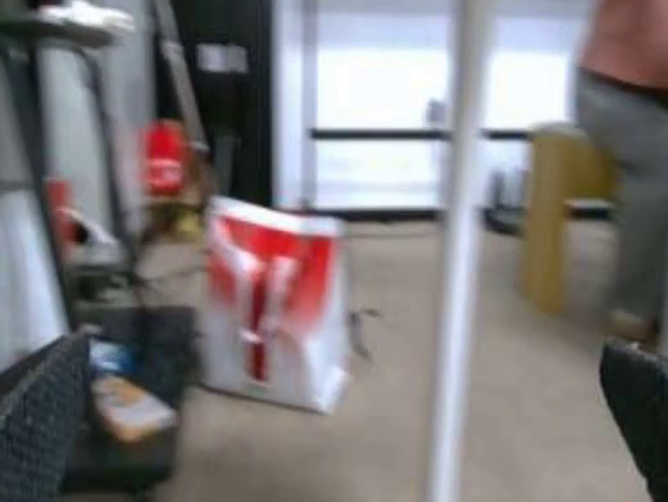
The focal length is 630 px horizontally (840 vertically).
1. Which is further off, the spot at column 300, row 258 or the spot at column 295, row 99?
The spot at column 295, row 99.
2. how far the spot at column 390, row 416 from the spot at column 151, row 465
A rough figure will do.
0.5 m.
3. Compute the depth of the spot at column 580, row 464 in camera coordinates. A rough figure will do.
1.2 m.
